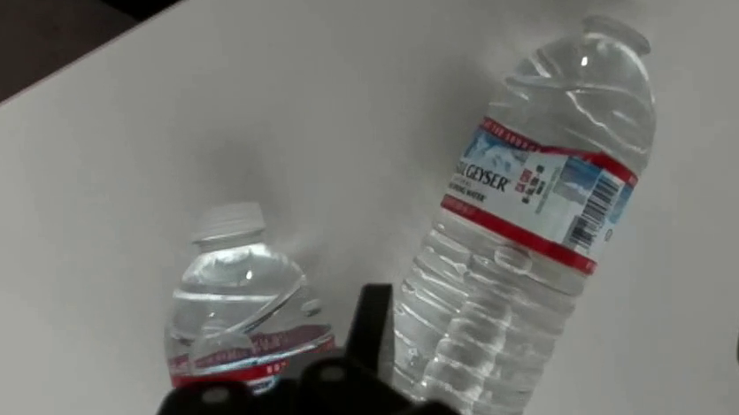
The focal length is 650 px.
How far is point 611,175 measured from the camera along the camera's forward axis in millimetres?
224

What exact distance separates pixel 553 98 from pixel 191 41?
16.4cm

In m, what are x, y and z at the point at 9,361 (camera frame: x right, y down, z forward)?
(-0.165, 0.072, 0.321)

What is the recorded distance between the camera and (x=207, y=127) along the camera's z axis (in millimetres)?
303

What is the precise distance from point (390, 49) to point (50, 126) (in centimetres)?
15.7

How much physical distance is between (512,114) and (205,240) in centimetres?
13.0

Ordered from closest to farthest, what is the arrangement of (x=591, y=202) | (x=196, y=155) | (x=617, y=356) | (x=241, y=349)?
(x=591, y=202) → (x=241, y=349) → (x=617, y=356) → (x=196, y=155)

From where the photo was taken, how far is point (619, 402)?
27.8 centimetres

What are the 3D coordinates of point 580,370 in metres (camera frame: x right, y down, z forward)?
(0.095, 0.073, 0.281)

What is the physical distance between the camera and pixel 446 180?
0.288 m

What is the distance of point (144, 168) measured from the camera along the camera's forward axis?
308 mm

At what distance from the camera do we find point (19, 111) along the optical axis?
1.036 feet

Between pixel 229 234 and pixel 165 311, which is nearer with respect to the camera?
pixel 229 234

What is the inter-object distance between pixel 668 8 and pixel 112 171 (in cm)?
25.6

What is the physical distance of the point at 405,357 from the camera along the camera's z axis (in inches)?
9.81

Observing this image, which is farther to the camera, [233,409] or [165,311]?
[165,311]

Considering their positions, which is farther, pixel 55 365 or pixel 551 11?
pixel 55 365

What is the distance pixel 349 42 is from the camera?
0.957ft

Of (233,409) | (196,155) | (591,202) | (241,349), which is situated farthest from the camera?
(196,155)

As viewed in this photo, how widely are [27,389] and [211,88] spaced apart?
0.539ft

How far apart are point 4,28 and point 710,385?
4.192 ft

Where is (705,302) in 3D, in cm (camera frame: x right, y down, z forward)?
(14.9, 4.2, 27.2)

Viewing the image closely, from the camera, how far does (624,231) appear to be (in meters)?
0.276
